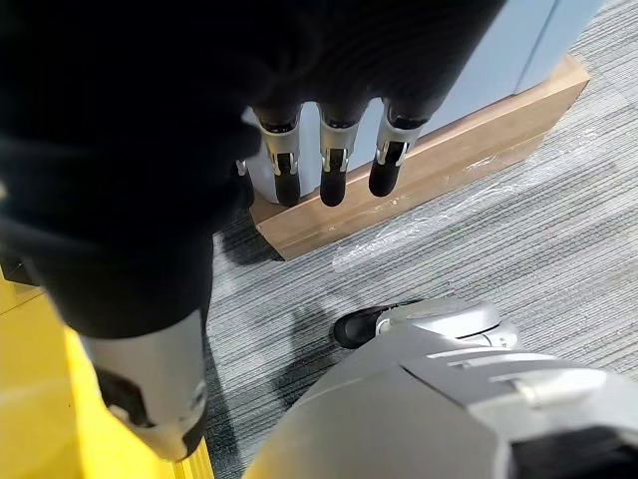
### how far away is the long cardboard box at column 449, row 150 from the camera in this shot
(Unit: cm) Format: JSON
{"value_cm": 44.4}

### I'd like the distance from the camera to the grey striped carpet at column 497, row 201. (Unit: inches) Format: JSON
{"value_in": 21.7}

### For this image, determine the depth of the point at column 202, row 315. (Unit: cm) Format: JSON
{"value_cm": 7.7}

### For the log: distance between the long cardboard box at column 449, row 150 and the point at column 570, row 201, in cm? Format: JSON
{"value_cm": 28.3}

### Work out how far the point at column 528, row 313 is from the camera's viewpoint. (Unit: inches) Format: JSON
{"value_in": 19.7}

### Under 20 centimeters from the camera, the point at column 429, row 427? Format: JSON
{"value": true}

